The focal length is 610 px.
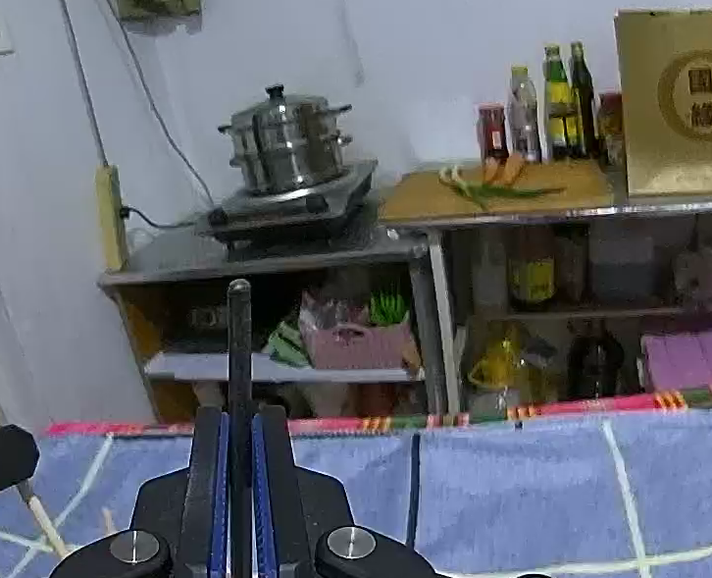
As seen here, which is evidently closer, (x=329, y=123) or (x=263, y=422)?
(x=263, y=422)

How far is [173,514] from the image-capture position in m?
0.088

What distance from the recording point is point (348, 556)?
0.080 meters

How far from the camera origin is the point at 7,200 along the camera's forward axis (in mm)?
1042

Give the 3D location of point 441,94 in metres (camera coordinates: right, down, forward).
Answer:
(0.223, -0.469, 1.423)

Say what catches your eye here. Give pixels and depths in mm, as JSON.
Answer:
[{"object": "blue-clothed bench", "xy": [680, 558], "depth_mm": 339}]

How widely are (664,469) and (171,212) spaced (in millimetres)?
1390

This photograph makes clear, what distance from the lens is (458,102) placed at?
4.662ft

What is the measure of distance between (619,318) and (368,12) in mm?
967

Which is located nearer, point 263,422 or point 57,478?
point 263,422

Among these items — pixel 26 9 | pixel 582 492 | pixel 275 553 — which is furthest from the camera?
pixel 26 9

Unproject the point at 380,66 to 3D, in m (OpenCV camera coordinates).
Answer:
(0.074, -0.549, 1.436)

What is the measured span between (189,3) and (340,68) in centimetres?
44.5

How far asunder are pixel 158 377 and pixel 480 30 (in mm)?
1145

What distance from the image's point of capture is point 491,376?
1.418 meters

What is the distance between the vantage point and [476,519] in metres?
0.422

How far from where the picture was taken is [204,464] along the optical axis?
0.321ft

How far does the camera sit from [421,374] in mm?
1211
